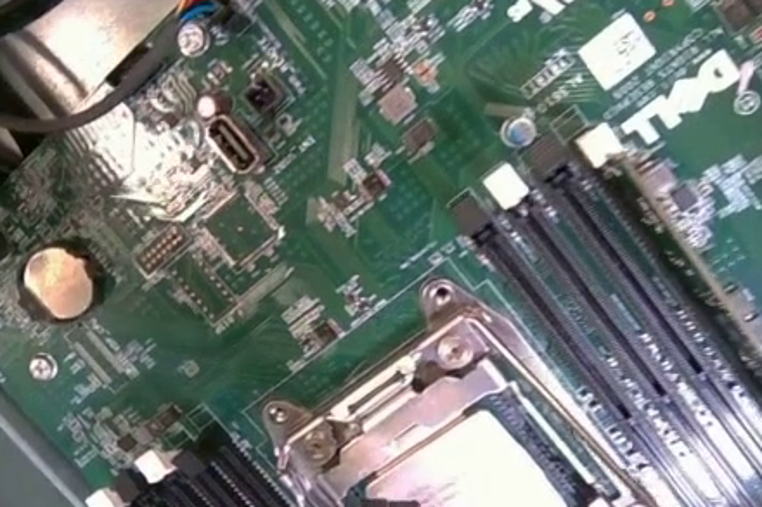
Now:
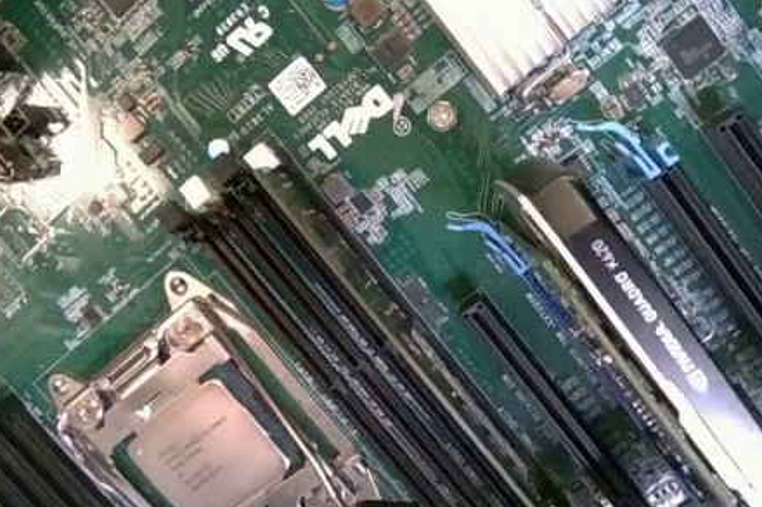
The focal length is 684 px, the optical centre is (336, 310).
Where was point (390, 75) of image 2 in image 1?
[740, 38]
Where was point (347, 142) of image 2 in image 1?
[673, 123]
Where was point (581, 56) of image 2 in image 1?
out of view
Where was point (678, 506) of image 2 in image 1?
out of view
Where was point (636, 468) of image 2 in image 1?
out of view
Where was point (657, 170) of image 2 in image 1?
out of view
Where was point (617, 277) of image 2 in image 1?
out of view
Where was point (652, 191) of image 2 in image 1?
out of view
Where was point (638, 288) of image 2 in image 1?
out of view
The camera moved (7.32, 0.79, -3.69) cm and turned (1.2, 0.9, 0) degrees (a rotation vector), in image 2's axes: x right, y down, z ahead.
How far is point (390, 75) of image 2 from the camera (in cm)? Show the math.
Same point in image 1: (740, 38)
Lens distortion: small
Corrected for the turn = (740, 38) rotated by (-1.2, -0.9, 0) degrees = (722, 57)
Disparity in x = 722 - 390 = 332 px
Pixels from centre = 722 - 336 = 386 px
Depth = (focal length * move right - pixels from centre * move ahead) / disparity = (684 * 7.32 - 386 * (-3.69)) / 332 = (5006.88 - (-1424.34)) / 332 = 6431.22 / 332 = 19.4 cm
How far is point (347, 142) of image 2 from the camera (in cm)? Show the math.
Same point in image 1: (673, 123)
Lens distortion: small
Corrected for the turn = (673, 123) rotated by (-1.2, -0.9, 0) degrees = (658, 140)
Disparity in x = 658 - 347 = 311 px
Pixels from centre = 658 - 336 = 322 px
Depth = (focal length * move right - pixels from centre * move ahead) / disparity = (684 * 7.32 - 322 * (-3.69)) / 311 = (5006.88 - (-1188.18)) / 311 = 6195.06 / 311 = 19.9 cm
